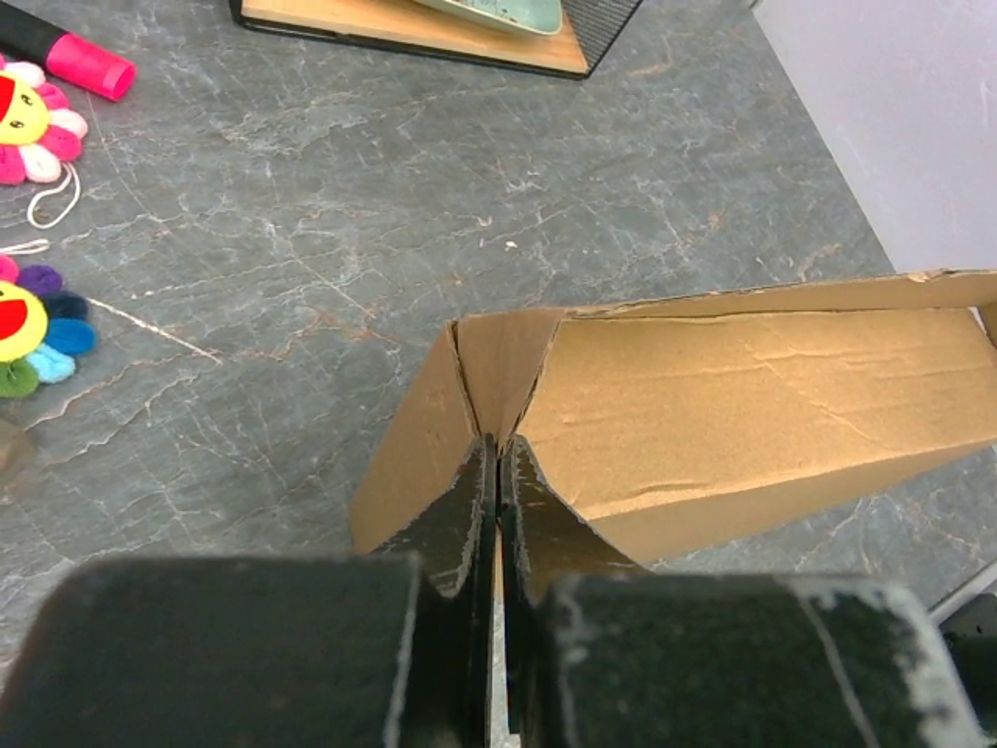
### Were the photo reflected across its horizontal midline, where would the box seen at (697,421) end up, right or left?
right

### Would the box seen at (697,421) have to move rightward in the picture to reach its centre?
no

